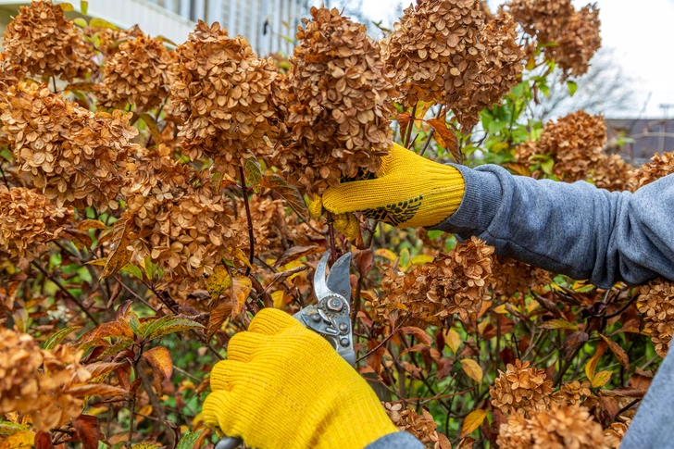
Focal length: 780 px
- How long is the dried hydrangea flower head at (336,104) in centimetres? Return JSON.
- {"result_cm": 17.5}
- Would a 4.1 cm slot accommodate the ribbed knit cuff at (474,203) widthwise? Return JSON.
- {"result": false}
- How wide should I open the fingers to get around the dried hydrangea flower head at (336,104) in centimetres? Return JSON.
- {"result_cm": 11.0}
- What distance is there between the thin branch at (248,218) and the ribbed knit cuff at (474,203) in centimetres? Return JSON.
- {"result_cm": 27.7}
